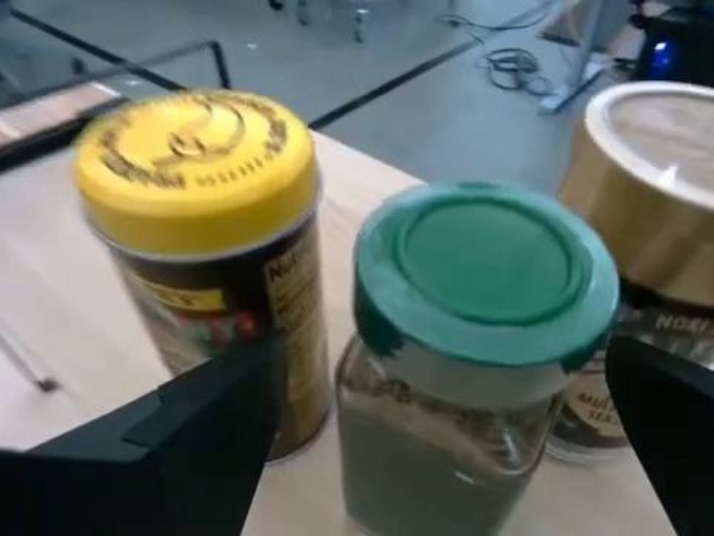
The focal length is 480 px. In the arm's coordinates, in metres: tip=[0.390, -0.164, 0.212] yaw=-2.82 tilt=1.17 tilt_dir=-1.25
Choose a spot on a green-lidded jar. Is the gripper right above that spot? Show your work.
Green-lidded jar: pixel (470, 328)
Spot straight below the gripper: (451, 353)
Gap right in the image: about 0.000 m
Gap up in the image: about -0.020 m (measured in the arm's xy plane; from this camera angle, the point appears above the landing spot)
Image right, in the arm's axes = (cos(yaw), sin(yaw)) = (cos(-2.82), sin(-2.82)) = (-0.949, -0.316)
Image up, in the arm's axes = (-sin(yaw), cos(yaw)) = (0.316, -0.949)
Move = gap right * image right + gap up * image up = 0.000 * (-0.949, -0.316) + (-0.020) * (0.316, -0.949) = (-0.006, 0.019) m
Goal = tip + move = (0.390, -0.164) + (-0.006, 0.019) = (0.384, -0.145) m
Distance to move = sqrt((-0.006)^2 + 0.019^2) = 0.01992 m
Lined up (within 0.02 m)? 0.01992 < 0.02, so yes
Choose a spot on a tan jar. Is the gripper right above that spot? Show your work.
Tan jar: pixel (701, 240)
Spot straight below the gripper: (451, 353)
Gap right in the image: about 0.049 m
Gap up in the image: about 0.007 m
Image right, in the arm's axes = (cos(yaw), sin(yaw)) = (cos(-2.82), sin(-2.82)) = (-0.949, -0.316)
Image up, in the arm's axes = (-sin(yaw), cos(yaw)) = (0.316, -0.949)
Move = gap right * image right + gap up * image up = 0.049 * (-0.949, -0.316) + 0.007 * (0.316, -0.949) = (-0.044, -0.022) m
Goal = tip + move = (0.390, -0.164) + (-0.044, -0.022) = (0.346, -0.186) m
Distance to move = sqrt((-0.044)^2 + (-0.022)^2) = 0.049 m
Lined up (within 0.02 m)? 0.049 >= 0.02, so no
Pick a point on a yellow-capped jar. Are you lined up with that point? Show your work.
Yellow-capped jar: pixel (203, 253)
Spot straight below the gripper: (451, 353)
Gap right in the image: about -0.050 m
Gap up in the image: about 0.003 m
Image right, in the arm's axes = (cos(yaw), sin(yaw)) = (cos(-2.82), sin(-2.82)) = (-0.949, -0.316)
Image up, in the arm's axes = (-sin(yaw), cos(yaw)) = (0.316, -0.949)
Move = gap right * image right + gap up * image up = -0.050 * (-0.949, -0.316) + 0.003 * (0.316, -0.949) = (0.048, 0.013) m
Goal = tip + move = (0.390, -0.164) + (0.048, 0.013) = (0.438, -0.151) m
Distance to move = sqrt(0.048^2 + 0.013^2) = 0.050 m
Lined up (within 0.02 m)? 0.050 >= 0.02, so no
